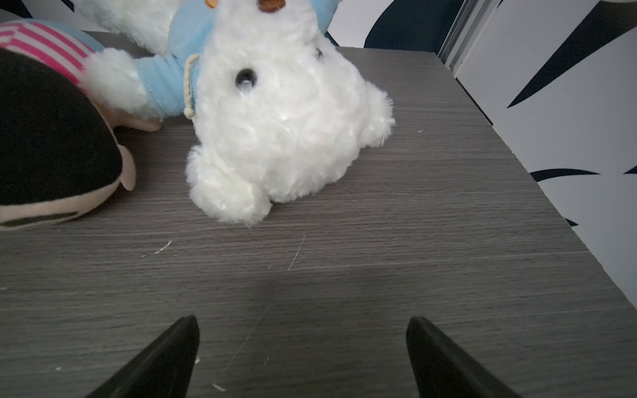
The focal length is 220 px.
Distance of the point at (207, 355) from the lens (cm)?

12.1 cm.

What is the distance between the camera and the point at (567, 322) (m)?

0.146 m.

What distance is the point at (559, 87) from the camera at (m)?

0.264 m.

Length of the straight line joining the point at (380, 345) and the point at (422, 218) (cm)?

9.9 cm.

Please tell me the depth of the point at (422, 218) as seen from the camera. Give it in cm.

18.3 cm.

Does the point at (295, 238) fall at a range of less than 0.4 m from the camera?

Yes.

